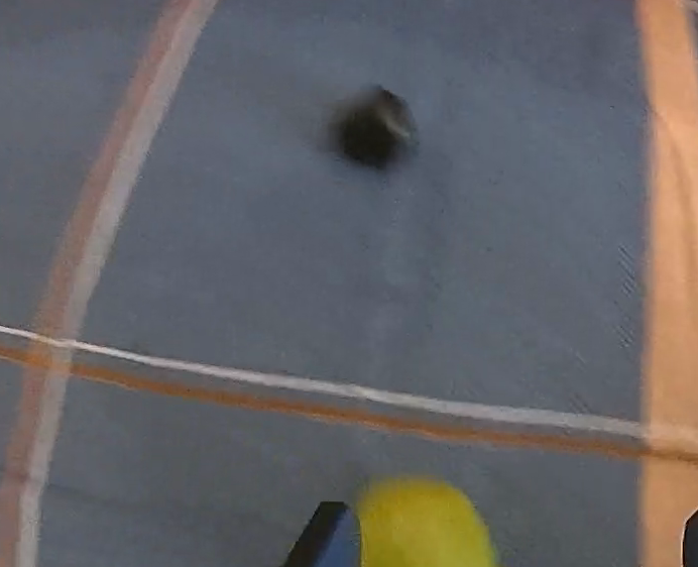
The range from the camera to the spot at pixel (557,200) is 0.21 m.
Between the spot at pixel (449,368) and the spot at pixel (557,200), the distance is 0.07 m.
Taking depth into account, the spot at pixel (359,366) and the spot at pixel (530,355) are 0.05 m apart.
